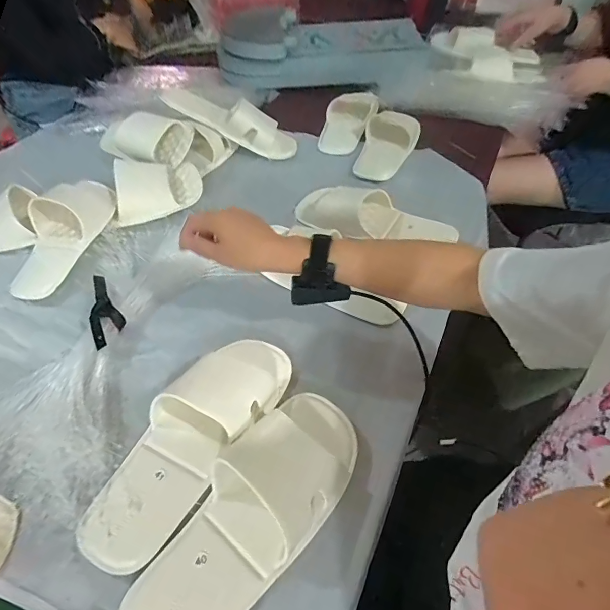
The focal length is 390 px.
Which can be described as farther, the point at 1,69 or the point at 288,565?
the point at 1,69

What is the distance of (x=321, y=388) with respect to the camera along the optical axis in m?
0.482

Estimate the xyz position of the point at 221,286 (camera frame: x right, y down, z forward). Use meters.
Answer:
(-0.122, -0.026, 0.584)

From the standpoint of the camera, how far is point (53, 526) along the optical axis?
381 millimetres

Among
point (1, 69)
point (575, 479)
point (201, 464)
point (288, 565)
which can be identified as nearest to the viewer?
point (575, 479)

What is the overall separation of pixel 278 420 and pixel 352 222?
0.373 m

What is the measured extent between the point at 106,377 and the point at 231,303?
18.6 centimetres

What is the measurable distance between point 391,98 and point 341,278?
86.9cm

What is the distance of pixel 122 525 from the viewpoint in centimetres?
37.5

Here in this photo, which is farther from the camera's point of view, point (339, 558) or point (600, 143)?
point (600, 143)

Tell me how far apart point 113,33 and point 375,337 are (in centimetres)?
123.9

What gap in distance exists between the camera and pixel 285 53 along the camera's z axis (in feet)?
3.558

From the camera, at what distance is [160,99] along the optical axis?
2.729 ft

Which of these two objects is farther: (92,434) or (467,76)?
(467,76)

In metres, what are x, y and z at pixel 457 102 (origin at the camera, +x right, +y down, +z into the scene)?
(0.341, -0.451, 0.890)

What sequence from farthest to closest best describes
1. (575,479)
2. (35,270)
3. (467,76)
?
(467,76)
(35,270)
(575,479)

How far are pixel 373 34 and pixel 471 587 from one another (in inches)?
54.73

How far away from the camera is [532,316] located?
331 mm

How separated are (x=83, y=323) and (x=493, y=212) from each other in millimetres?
1017

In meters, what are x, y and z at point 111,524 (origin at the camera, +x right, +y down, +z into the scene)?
(-0.187, 0.213, 0.376)

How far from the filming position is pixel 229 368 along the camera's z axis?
0.466 meters

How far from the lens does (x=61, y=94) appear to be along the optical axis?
45.03 inches

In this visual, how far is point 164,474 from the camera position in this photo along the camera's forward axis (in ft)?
1.331
